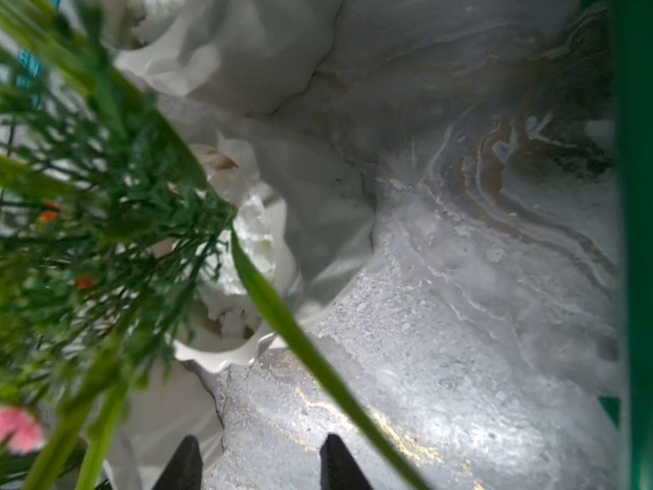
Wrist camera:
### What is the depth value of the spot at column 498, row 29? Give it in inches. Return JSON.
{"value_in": 5.7}

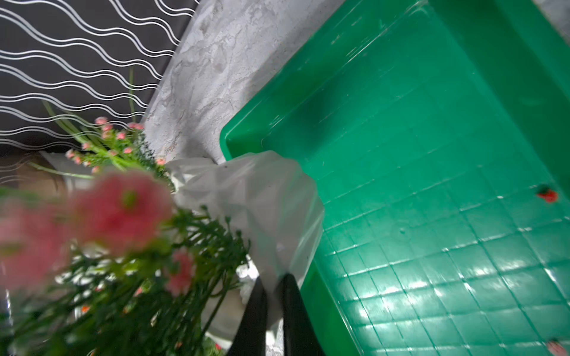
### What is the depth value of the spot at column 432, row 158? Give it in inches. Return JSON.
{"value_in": 7.3}

